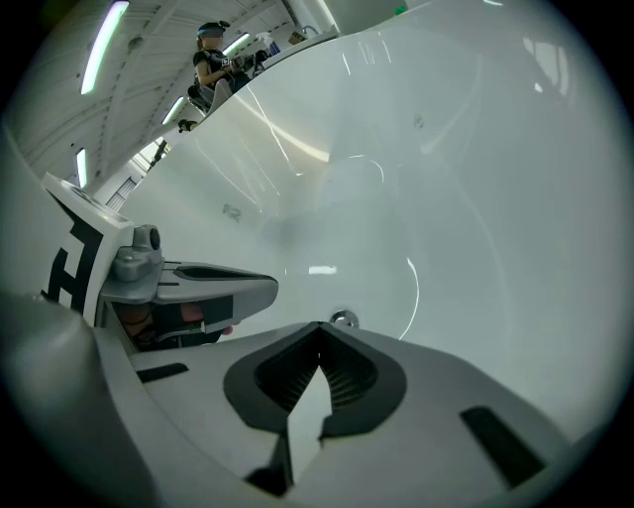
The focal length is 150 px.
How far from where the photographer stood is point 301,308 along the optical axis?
0.358 metres

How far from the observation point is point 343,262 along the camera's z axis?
370 mm

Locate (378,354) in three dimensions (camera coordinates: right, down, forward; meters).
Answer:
(0.030, 0.050, 0.062)

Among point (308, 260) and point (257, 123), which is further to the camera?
point (257, 123)

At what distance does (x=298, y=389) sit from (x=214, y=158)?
0.577 metres

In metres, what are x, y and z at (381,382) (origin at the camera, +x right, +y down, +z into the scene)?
(0.024, 0.050, 0.044)

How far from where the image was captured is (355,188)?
480 millimetres

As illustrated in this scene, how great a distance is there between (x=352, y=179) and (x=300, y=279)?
39.7 cm

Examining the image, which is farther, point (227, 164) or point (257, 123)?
point (257, 123)

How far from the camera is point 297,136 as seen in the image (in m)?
0.617

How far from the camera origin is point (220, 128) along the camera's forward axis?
1.342 feet

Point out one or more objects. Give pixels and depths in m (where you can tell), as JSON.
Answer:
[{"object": "person", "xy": [213, 60]}, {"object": "stopper", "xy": [343, 318], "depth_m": 0.305}]

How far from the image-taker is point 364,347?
0.069 m

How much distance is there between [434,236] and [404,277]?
0.350 feet

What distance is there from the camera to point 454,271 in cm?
22.8

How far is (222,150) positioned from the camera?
15.71 inches

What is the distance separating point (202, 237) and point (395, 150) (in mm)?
544

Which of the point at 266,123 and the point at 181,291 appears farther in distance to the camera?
the point at 266,123
